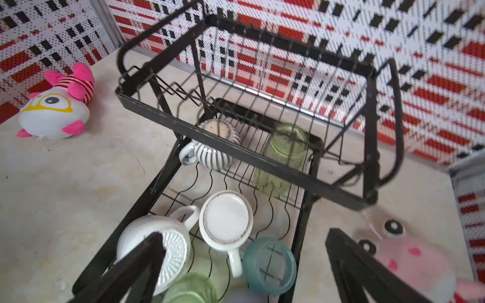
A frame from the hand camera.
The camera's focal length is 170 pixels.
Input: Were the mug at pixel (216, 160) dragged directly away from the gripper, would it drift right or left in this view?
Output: left
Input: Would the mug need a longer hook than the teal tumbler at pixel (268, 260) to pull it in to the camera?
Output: yes
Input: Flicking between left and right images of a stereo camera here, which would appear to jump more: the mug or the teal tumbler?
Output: the teal tumbler
